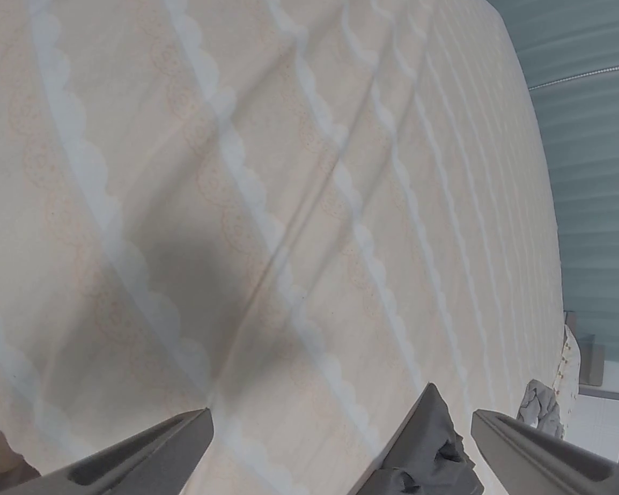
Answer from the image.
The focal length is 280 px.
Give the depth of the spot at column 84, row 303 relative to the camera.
0.105 m
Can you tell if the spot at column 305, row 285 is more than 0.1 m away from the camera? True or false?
true
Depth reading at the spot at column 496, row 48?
0.579 m
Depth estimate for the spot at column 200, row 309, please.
0.136 m
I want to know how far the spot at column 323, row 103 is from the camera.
0.190 m
